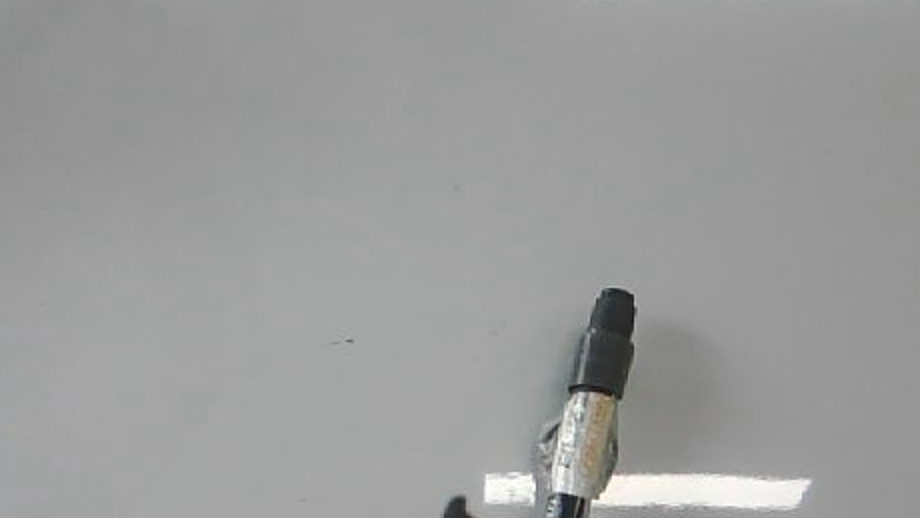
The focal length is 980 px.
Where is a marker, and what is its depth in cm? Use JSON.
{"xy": [587, 433], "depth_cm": 34.7}
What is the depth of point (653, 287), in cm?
38.4
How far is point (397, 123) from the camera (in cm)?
39.2
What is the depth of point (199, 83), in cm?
39.2
